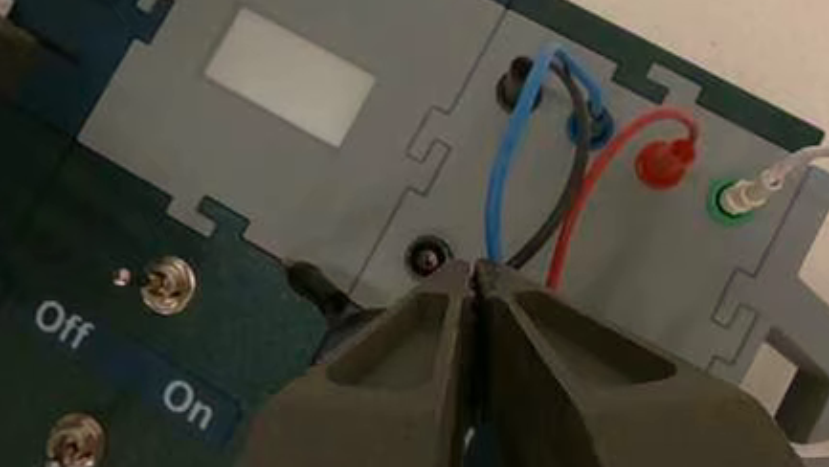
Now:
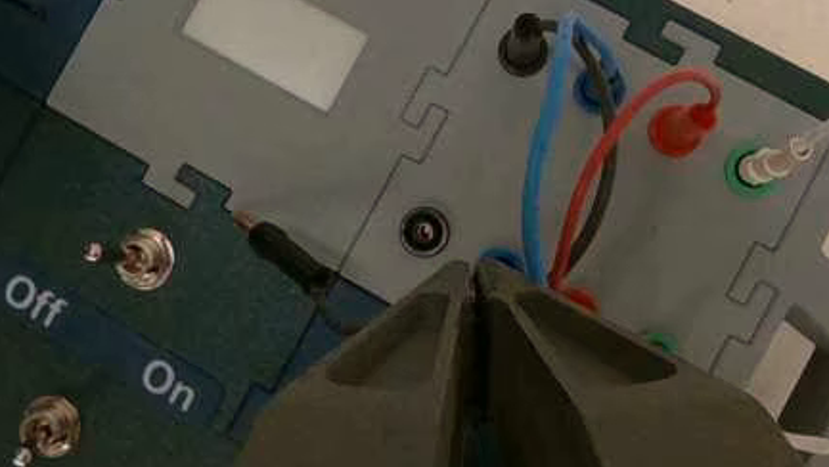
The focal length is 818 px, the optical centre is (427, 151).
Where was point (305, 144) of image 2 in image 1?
[317, 178]
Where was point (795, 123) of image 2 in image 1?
[768, 156]
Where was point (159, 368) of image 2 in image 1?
[179, 388]
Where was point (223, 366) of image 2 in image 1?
[239, 386]
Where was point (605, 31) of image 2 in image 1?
[596, 73]
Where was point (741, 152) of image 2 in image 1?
[721, 183]
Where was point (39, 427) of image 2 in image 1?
[66, 444]
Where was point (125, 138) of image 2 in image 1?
[150, 172]
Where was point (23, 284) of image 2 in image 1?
[53, 308]
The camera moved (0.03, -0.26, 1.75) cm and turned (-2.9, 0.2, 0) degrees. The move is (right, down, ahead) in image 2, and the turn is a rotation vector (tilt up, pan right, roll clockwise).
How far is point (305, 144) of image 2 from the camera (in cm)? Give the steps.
Same point in image 1: (317, 178)
Lens distortion: small
With the camera's turn undone = (317, 178) rotated by (2.9, -0.2, 0) degrees = (314, 137)
Shift in x = 314 - 305 = 9 px, too small to triangulate
Estimated depth: about 22.4 cm
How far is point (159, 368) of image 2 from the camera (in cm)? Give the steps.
Same point in image 1: (179, 388)
Lens distortion: small
With the camera's turn undone = (179, 388) rotated by (2.9, -0.2, 0) degrees = (179, 344)
Shift in y = 344 - 368 = -24 px
Pixels from centre = 344 - 151 = 193 px
Depth = (focal length * move down - pixels from centre * move ahead) / shift = (818 * (-0.26) - 193 * 1.75) / (-24) = (-212.68 - 337.75) / (-24) = -550.43 / (-24) = 22.9 cm
